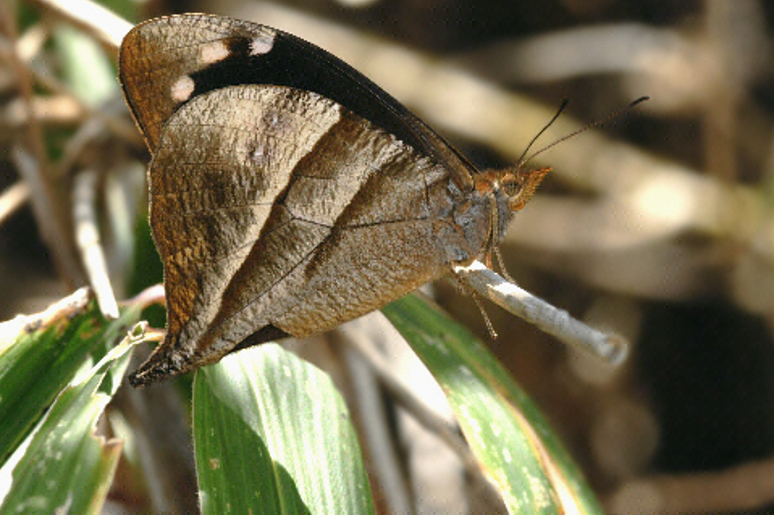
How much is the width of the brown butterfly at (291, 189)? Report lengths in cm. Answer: 3.6
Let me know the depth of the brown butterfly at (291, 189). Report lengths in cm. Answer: 10.5
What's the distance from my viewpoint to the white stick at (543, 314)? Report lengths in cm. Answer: 8.5
